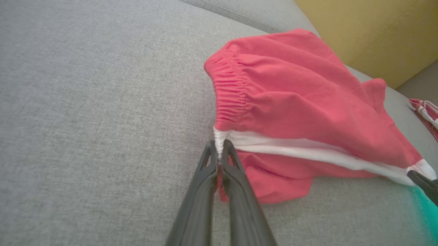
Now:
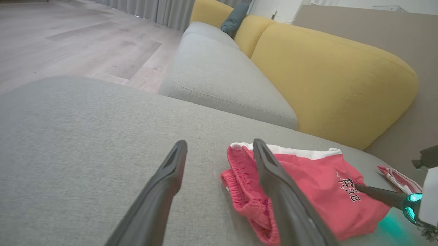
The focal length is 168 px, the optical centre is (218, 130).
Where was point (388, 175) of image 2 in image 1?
[420, 108]
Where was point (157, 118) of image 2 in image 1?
[168, 12]
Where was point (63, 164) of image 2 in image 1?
[64, 37]
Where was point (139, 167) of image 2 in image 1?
[150, 49]
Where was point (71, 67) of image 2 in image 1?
out of view
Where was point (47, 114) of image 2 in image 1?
out of view
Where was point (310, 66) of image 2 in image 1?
out of view
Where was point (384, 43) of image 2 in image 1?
out of view
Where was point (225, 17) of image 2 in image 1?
out of view
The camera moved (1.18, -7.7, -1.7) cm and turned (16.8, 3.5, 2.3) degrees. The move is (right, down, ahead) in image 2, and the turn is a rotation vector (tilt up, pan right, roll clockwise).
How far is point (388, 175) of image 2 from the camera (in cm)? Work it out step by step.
In image 1: (420, 108)
Lens distortion: too large to triangulate
Depth ≈ 41.1 cm
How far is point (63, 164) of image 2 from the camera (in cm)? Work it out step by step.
In image 1: (64, 37)
Lens distortion: too large to triangulate
Depth ≈ 18.3 cm
